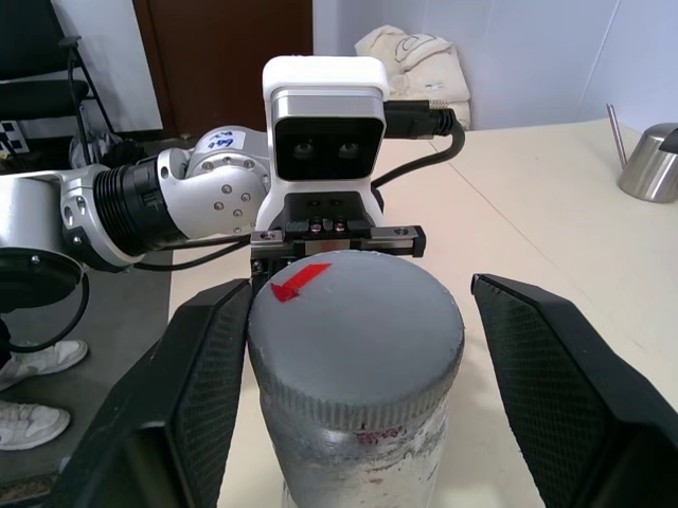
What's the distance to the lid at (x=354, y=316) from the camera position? 9.1 cm
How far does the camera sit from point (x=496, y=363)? 9.5 cm
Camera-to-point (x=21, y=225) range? 23.5 cm
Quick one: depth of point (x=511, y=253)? 46.2 cm
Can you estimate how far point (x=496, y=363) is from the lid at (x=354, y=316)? 3.5 cm
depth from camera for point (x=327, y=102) 15.2 cm
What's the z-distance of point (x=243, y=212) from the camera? 25.3 cm
